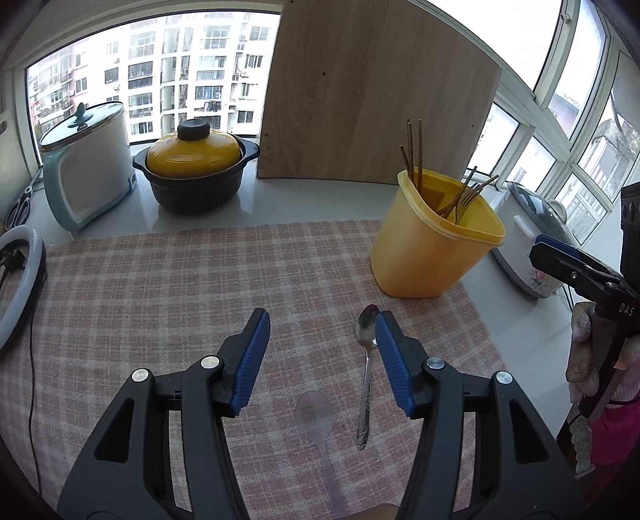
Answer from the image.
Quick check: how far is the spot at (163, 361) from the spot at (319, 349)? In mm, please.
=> roughly 165 millimetres
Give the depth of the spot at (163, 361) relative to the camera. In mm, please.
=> I'd estimate 192 millimetres.
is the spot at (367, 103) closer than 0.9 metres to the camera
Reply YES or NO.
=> YES
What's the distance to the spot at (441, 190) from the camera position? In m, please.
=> 0.306 metres or so.
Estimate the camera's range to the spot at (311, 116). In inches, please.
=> Approximately 14.8 inches.
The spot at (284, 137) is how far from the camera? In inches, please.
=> It's 15.4 inches away.
